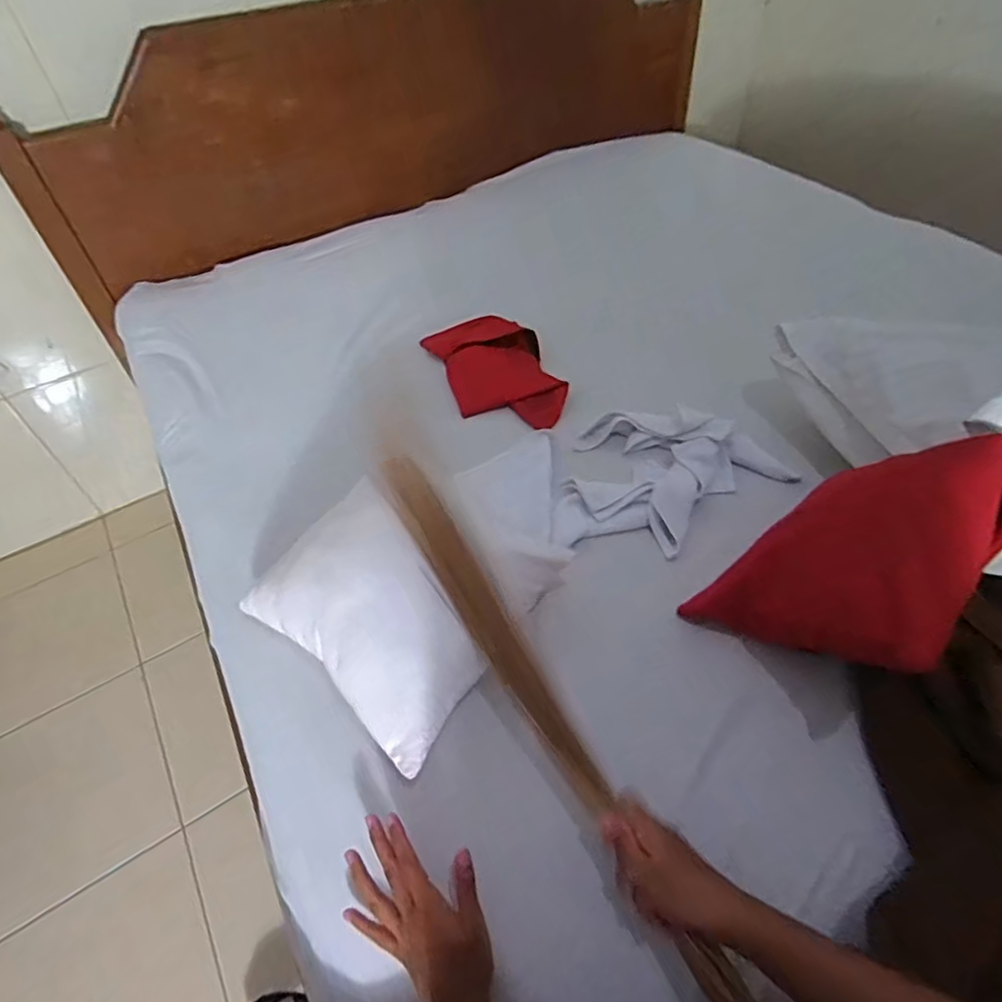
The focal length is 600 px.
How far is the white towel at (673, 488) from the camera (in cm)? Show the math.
Opposite edges: (574, 448), (800, 481)
Actual span: about 30.9 cm
Span in pixels = sqrt((800 - 574)^2 + (481 - 448)^2) = 228 px
Depth = focal length * actual span / span in pixels = 600 * 30.9 / 228 = 81.3 cm
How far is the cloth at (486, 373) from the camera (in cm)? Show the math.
Opposite edges: (422, 340), (560, 416)
Actual span: about 26.8 cm
Span in pixels = sqrt((560 - 422)^2 + (416 - 340)^2) = 158 px
Depth = focal length * actual span / span in pixels = 600 * 26.8 / 158 = 101.8 cm
